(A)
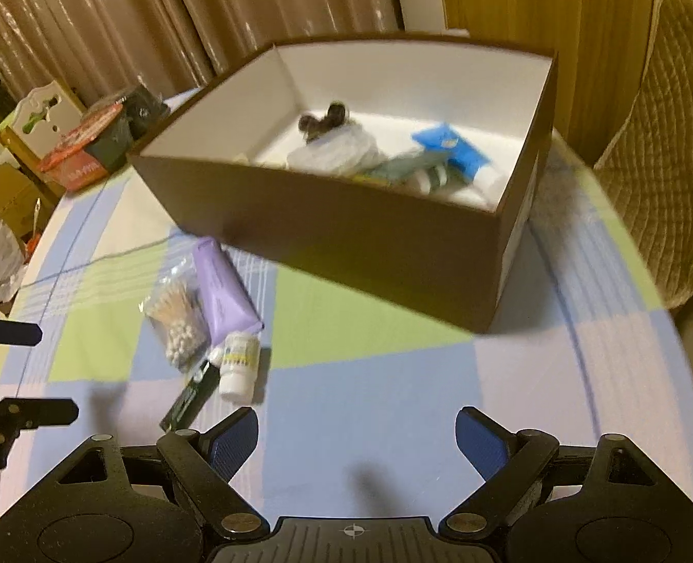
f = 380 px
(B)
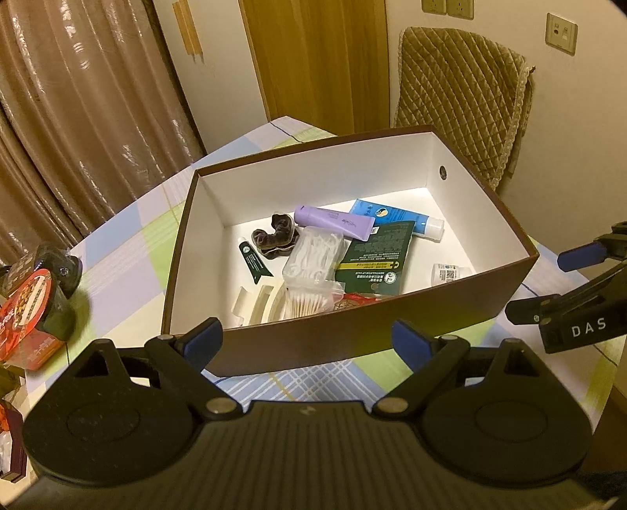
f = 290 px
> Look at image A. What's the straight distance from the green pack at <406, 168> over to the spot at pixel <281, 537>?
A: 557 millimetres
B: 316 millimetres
B
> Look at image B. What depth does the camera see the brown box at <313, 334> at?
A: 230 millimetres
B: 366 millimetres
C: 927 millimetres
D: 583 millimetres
A
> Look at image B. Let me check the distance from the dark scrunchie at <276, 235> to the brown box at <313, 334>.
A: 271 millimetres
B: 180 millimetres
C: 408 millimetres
B
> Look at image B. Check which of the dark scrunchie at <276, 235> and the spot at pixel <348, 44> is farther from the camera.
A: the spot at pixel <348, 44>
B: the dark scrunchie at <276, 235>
A
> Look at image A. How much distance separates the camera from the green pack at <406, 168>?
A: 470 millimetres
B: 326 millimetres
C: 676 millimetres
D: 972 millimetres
B
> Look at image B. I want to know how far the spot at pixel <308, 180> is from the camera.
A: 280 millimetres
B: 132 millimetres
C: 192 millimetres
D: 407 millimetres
D
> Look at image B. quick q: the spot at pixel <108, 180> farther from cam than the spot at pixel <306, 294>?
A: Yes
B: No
A
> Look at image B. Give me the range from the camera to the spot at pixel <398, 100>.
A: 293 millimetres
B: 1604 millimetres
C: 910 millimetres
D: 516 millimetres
C
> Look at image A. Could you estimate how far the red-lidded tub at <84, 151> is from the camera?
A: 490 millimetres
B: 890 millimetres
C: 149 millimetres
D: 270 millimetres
A
